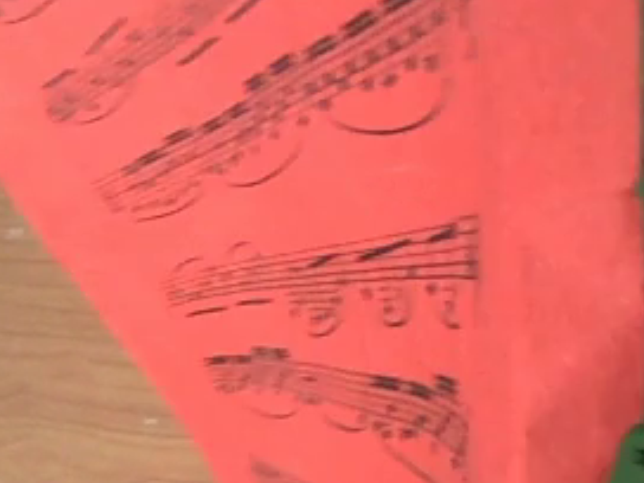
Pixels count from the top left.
Compute the depth of point (27, 389) in camera coordinates. A rough figure will do.

About 36 centimetres.

Camera distance of point (84, 415)? A rough figure will do.

About 34 centimetres.

how far is point (27, 389) from point (84, 415) in real life
A rough figure will do.

About 3 centimetres.

Tell me which of point (209, 479) and point (69, 387) sits nearer to the lens.

Point (209, 479).

